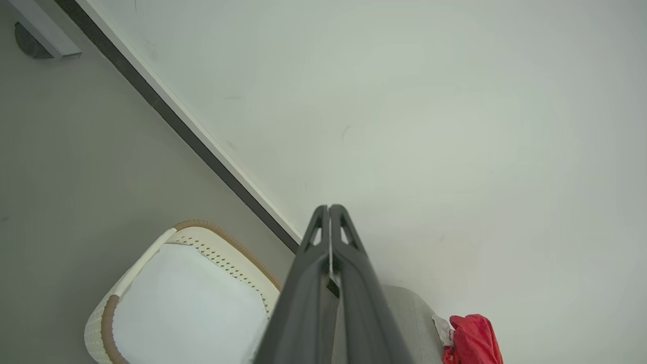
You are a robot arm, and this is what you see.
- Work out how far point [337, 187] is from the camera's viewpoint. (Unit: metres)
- Estimated at 0.666 m.
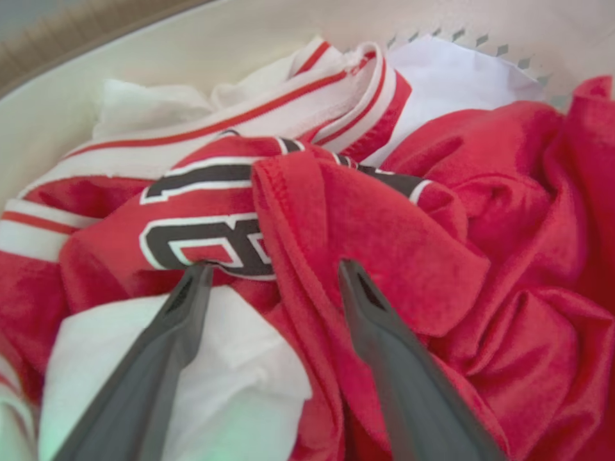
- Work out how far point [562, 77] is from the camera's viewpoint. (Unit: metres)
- Estimated at 0.164 m.
